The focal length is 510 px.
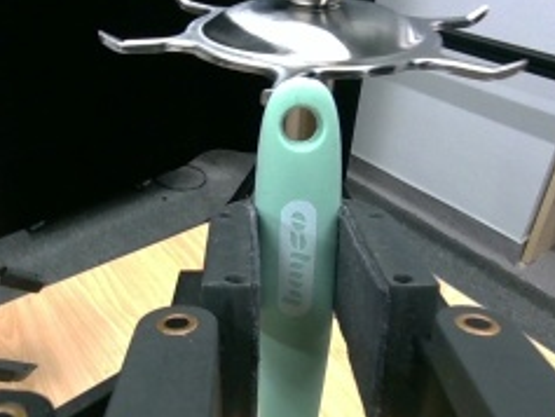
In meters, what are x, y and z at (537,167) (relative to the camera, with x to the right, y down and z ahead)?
(0.737, -0.117, 1.482)

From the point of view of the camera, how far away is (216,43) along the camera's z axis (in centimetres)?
15.3

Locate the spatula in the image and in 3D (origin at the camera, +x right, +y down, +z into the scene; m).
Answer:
[296,247], at (0.004, 0.008, 0.104)

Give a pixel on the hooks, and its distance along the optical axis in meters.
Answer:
(319, 29), 0.155 meters

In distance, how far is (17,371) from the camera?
439 millimetres

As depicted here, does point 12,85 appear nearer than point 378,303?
No

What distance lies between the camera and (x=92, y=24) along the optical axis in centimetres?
143.2

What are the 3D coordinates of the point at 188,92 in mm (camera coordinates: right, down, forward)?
(-314, -407, 1775)

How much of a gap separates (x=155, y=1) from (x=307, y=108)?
5.256ft

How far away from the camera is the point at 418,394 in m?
0.079

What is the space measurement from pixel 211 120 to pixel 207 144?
3.71 inches

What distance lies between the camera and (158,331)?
67 mm

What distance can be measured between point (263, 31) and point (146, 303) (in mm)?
503

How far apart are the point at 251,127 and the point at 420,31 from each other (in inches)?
75.59

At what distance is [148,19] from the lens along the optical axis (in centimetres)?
154.2

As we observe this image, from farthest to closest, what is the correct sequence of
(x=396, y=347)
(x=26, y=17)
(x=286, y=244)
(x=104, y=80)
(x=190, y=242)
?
(x=104, y=80) → (x=26, y=17) → (x=190, y=242) → (x=286, y=244) → (x=396, y=347)

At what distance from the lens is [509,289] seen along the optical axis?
1.550 m

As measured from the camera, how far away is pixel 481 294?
1.535 meters

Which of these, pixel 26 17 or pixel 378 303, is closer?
pixel 378 303
